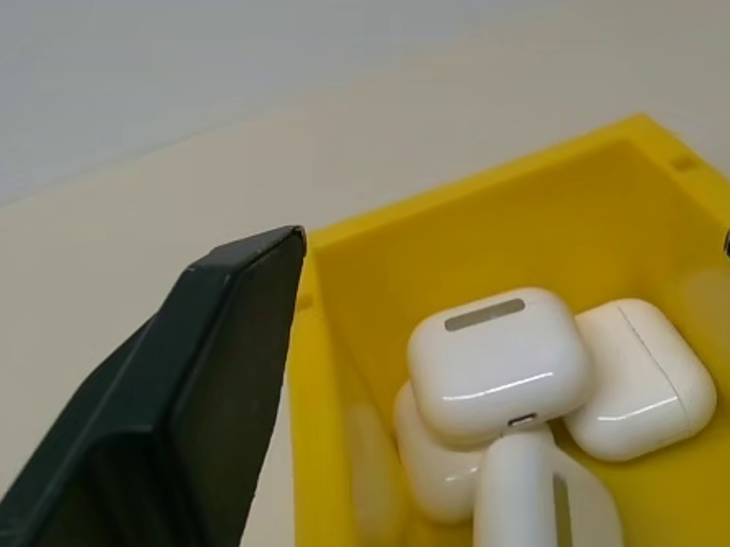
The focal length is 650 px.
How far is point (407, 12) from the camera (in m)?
0.47
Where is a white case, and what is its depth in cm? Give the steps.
Pixel: (500, 363)
Endpoints: (415, 393), (579, 338)
Size in pixels = √((579 − 415)² + (393 − 338)²) = 173 px
Physical size ≈ 4.8 cm
Depth = focal length × physical size ÷ size in pixels = 650 × 4.8 ÷ 173 = 18.0 cm
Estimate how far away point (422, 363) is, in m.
0.18
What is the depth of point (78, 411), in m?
0.06
